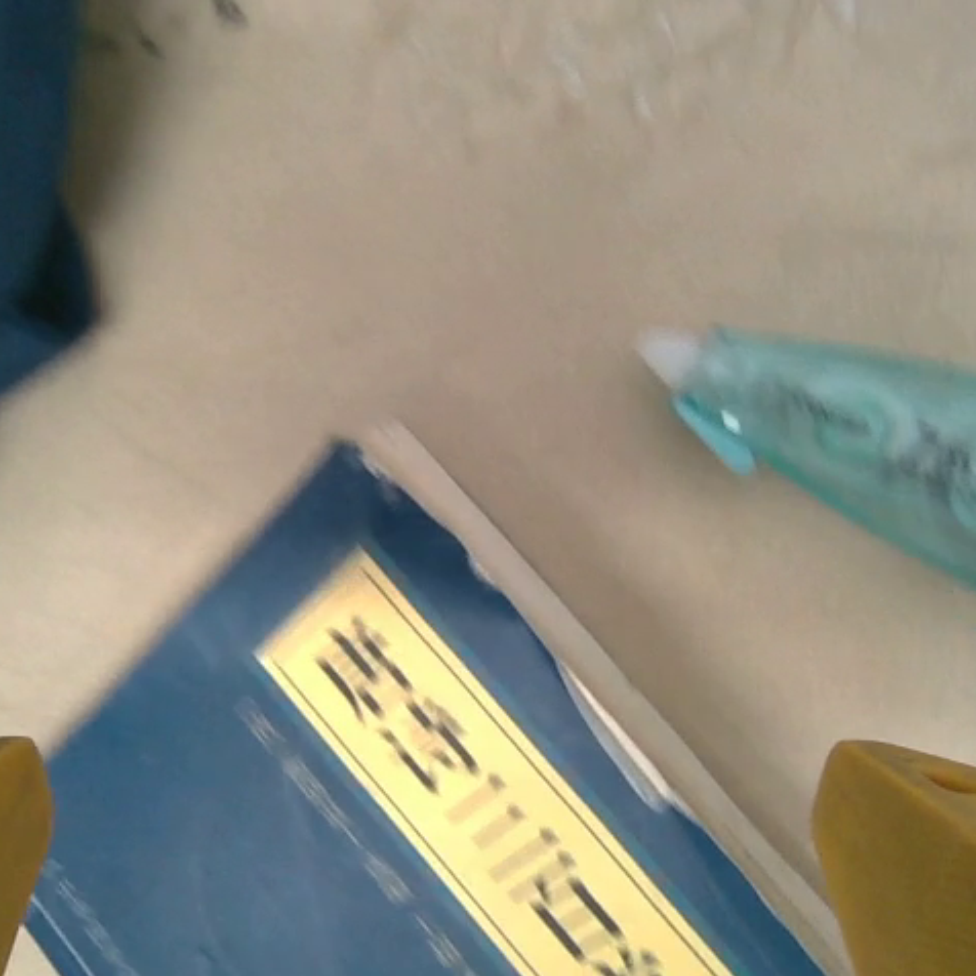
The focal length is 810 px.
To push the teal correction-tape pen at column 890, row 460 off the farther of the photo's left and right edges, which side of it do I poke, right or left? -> right
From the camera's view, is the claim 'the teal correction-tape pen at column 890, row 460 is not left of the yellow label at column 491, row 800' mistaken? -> no
